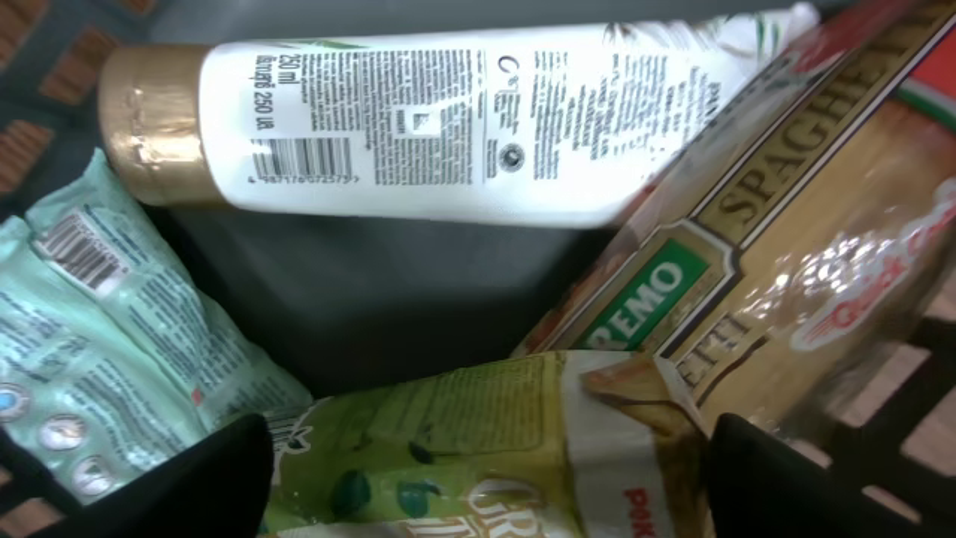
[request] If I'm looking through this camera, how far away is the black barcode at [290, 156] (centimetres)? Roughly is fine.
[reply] 13 cm
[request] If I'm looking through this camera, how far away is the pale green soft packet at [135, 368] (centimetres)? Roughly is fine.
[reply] 15 cm
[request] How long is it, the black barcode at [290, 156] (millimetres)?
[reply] 26 mm
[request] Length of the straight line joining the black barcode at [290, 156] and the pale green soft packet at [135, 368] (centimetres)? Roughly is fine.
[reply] 9 cm
